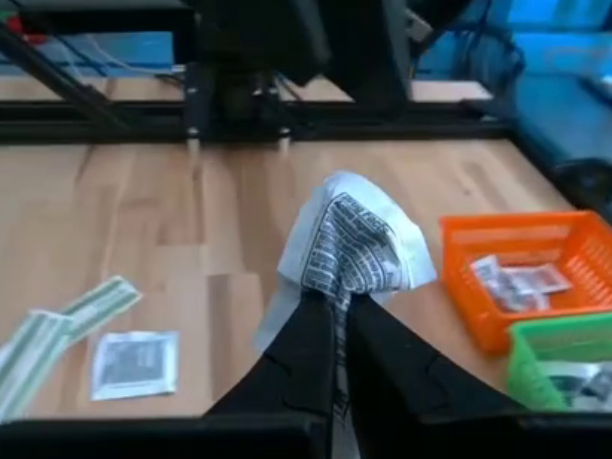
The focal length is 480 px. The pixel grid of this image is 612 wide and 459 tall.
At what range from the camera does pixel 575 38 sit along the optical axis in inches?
134.55

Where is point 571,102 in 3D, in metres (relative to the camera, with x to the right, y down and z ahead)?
(1.627, -0.783, 2.962)

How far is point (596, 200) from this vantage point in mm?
532

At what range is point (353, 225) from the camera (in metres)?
0.109

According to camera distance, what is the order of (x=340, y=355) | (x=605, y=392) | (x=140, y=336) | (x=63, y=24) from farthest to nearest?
(x=63, y=24) → (x=140, y=336) → (x=605, y=392) → (x=340, y=355)

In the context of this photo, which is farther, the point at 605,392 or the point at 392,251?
the point at 605,392

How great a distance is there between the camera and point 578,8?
3.494 meters

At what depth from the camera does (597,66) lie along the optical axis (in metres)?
3.228

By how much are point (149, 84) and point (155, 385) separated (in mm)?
485

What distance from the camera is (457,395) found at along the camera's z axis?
0.062 metres

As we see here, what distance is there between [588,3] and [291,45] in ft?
13.918

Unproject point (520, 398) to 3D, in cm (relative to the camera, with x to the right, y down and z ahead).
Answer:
(14.9, 11.7, 33.5)

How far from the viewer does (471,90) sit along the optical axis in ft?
2.458

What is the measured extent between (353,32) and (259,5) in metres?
0.047

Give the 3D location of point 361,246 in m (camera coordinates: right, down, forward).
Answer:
(0.012, 0.004, 0.108)

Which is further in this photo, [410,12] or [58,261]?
[58,261]

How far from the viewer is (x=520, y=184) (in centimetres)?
57.3

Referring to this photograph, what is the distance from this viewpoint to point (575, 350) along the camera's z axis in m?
0.352

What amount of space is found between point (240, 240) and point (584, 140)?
267.3cm

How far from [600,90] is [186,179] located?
3.330 m

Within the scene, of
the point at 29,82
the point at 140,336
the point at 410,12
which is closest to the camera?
the point at 410,12

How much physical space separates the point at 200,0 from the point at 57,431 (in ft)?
0.457
